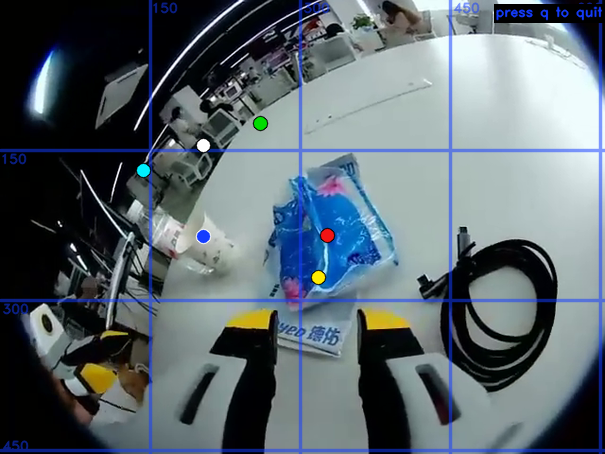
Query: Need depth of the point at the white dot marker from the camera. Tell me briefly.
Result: I'd estimate 2765mm.
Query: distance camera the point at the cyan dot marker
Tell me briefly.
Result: Roughly 3559mm from the viewpoint.
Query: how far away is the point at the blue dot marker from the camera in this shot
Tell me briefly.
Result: 227mm or so.
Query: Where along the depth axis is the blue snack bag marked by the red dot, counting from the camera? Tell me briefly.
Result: Its depth is about 173mm.
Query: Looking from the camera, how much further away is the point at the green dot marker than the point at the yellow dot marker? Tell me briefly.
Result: About 591mm further away.
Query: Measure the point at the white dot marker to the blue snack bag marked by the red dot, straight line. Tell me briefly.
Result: That's roughly 3389mm.
